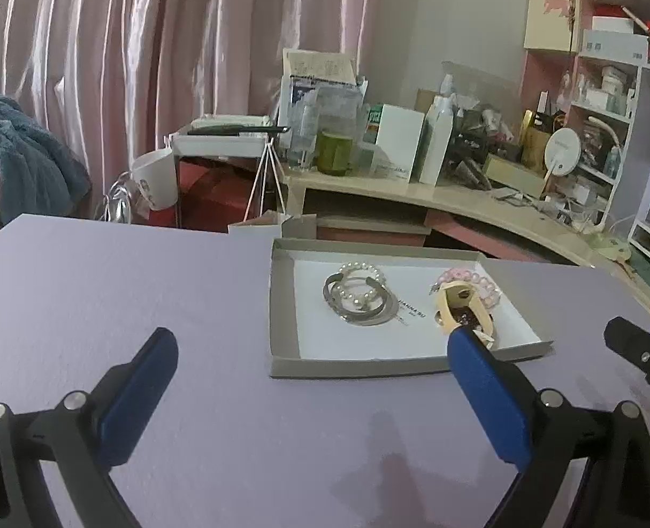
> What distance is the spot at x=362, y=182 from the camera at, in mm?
758
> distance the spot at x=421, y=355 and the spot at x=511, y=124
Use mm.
1163
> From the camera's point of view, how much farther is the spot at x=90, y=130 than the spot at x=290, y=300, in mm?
484
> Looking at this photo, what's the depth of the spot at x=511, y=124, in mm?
1048
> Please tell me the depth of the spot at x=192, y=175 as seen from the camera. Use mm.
733
